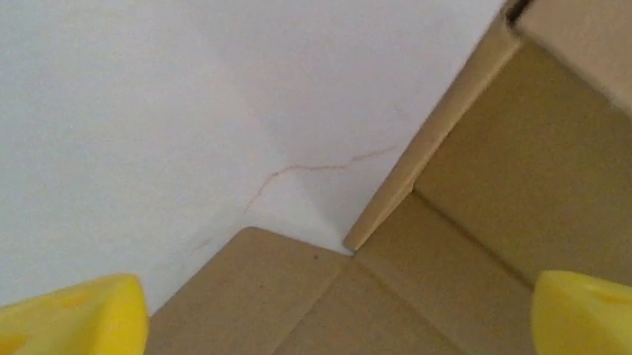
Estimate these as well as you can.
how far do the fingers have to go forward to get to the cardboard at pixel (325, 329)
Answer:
That'd be 8.9 cm.
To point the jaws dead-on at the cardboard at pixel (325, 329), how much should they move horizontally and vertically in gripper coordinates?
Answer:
Move the gripper 0.5 cm left and 11.2 cm down.
